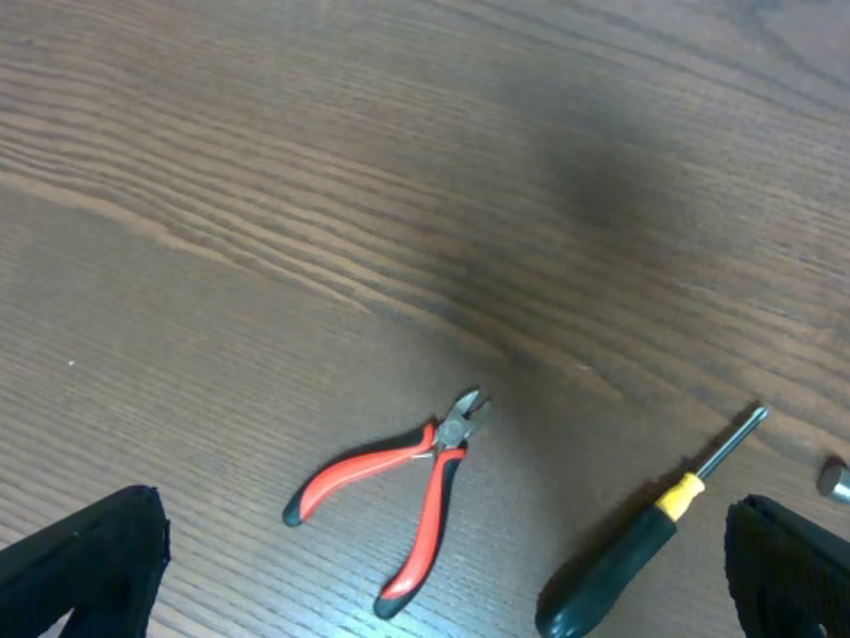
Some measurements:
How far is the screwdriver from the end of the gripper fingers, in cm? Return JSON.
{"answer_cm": 19.0}
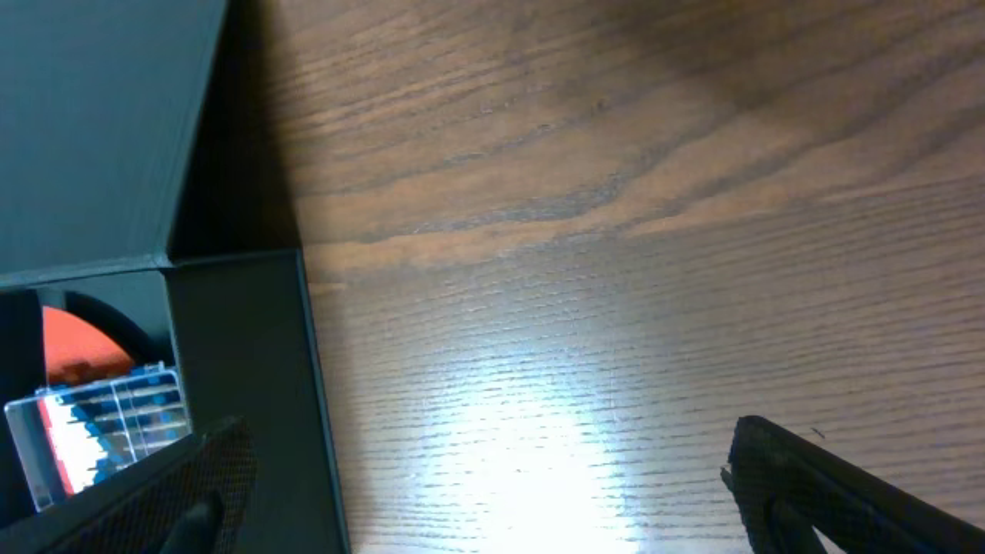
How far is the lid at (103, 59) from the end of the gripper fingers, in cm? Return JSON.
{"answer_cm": 28.0}
